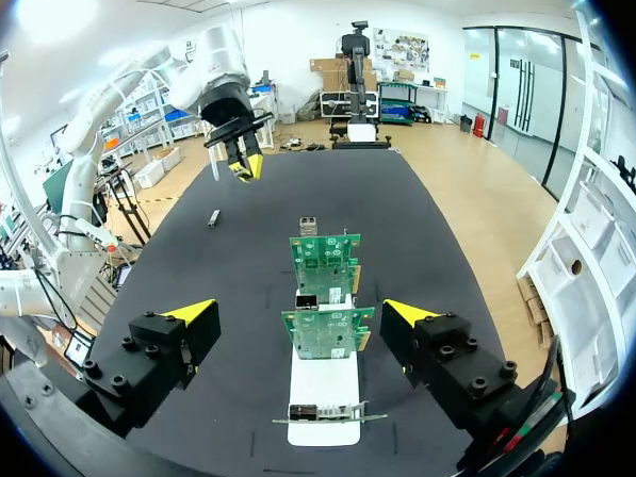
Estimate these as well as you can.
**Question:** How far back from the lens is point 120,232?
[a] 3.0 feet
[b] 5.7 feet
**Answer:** b

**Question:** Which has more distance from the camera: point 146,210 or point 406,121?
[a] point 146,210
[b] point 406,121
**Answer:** b

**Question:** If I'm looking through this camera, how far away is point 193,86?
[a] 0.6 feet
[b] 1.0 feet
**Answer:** b

